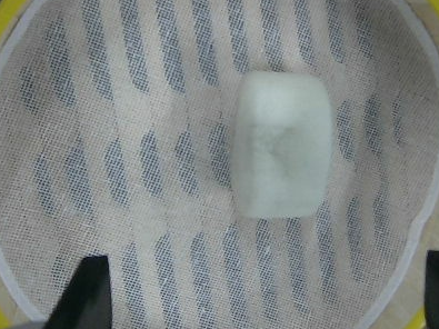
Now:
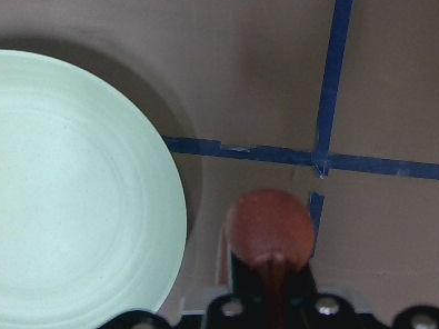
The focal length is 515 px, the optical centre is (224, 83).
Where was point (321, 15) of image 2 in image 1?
out of view
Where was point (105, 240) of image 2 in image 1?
out of view
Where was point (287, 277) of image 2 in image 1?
on the gripper
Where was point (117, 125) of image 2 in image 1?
out of view
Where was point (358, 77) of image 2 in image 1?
out of view
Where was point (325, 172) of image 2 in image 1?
out of view
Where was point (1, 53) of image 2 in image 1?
out of view
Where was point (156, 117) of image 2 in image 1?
out of view
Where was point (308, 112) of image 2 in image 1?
out of view
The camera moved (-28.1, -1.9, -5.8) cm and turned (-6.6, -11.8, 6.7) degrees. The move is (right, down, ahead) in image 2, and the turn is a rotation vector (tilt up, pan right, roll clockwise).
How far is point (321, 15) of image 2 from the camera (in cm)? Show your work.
Match in image 1: out of view, so can't triangulate
Depth ≈ 30.2 cm
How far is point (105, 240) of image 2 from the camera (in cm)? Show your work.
Match in image 1: out of view, so can't triangulate
Depth ≈ 32.0 cm
